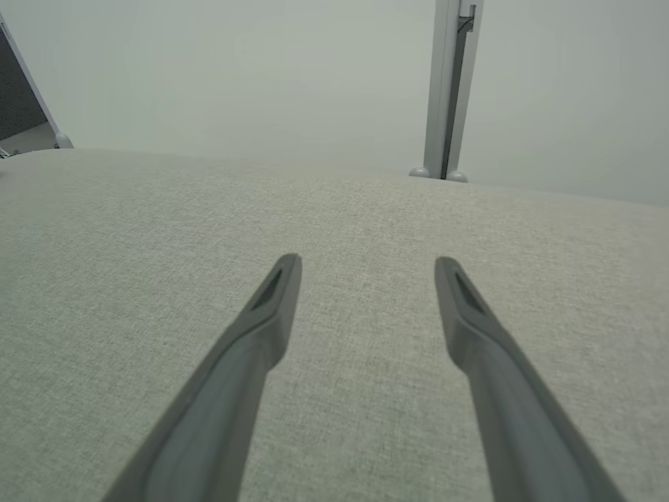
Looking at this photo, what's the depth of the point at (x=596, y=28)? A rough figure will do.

That's 16 inches.

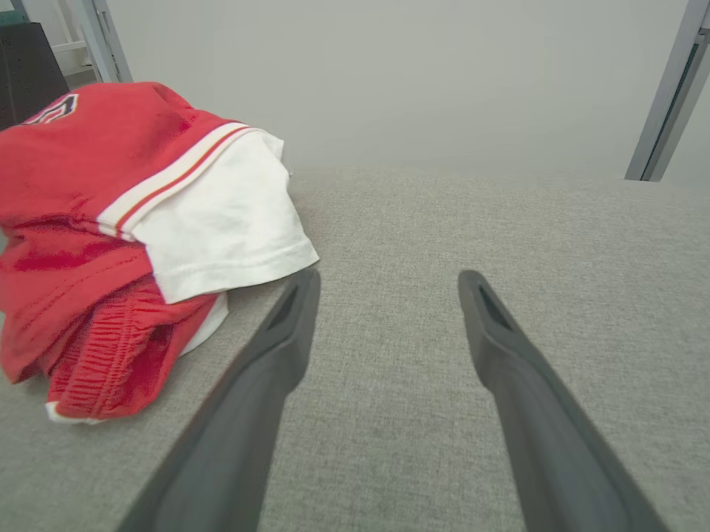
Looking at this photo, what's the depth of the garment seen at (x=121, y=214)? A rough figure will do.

That's 8 inches.

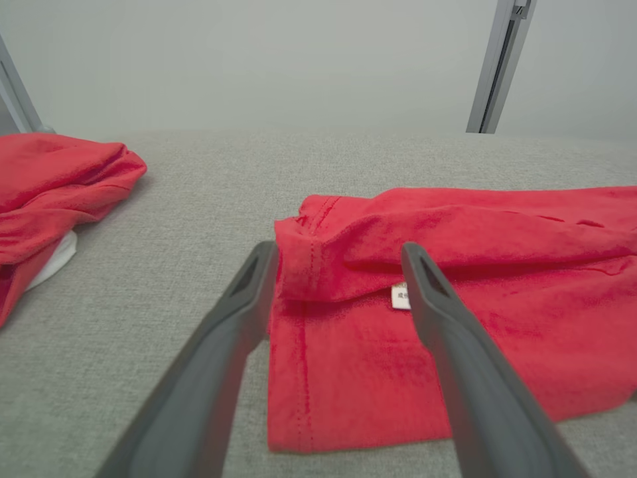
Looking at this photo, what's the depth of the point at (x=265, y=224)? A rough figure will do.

That's 9 inches.

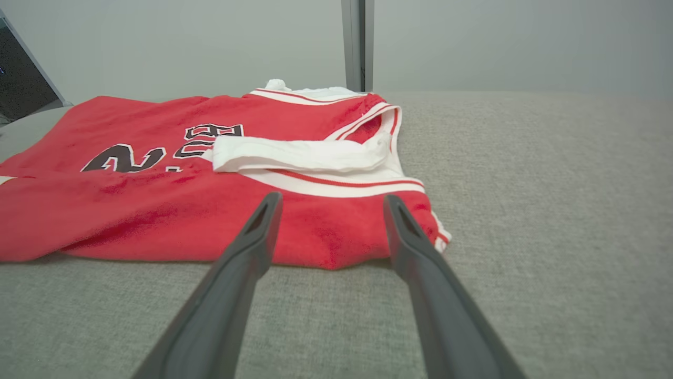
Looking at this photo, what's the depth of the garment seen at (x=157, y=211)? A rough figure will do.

That's 6 inches.

